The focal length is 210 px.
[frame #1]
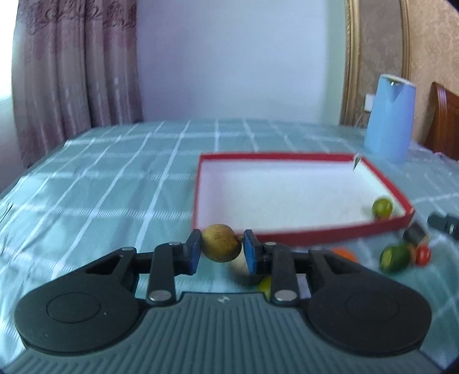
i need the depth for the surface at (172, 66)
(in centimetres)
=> 111.4 centimeters
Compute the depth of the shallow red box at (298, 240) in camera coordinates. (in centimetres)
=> 20.7 centimeters
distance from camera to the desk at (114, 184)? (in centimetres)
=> 33.2 centimeters
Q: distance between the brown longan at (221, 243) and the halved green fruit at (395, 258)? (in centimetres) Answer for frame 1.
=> 19.5 centimeters
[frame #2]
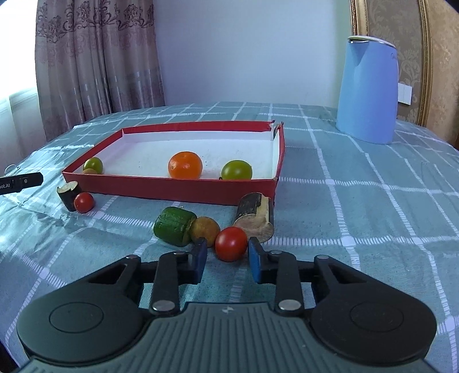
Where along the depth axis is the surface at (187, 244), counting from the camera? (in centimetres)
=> 17.9 centimeters
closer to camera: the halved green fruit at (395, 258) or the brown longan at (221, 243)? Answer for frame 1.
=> the brown longan
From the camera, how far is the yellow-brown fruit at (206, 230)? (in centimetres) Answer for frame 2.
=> 17.2 centimeters
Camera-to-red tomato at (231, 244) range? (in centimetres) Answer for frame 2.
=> 15.7 centimeters
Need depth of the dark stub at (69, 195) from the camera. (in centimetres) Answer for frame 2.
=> 22.3 centimeters
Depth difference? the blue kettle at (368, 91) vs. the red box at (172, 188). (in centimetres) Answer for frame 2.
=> 10.5 centimeters
